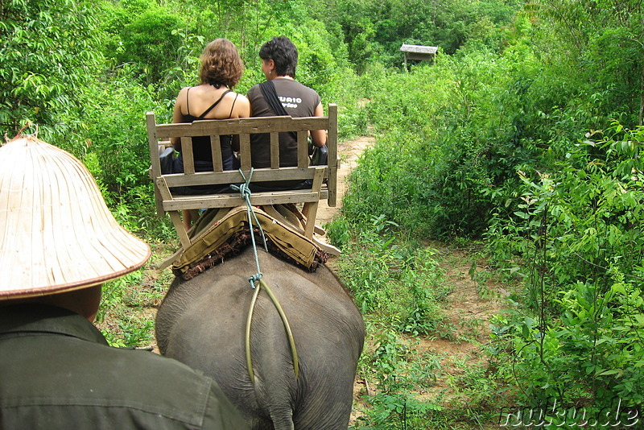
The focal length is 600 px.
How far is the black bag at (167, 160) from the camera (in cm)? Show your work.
Endpoints: (167, 147), (167, 174)
Actual size ≈ 17.2 cm
Size in pixels = 174 - 147 = 27 px
Depth = focal length * actual size / size in pixels = 600 * 17.2 / 27 = 382.2 cm
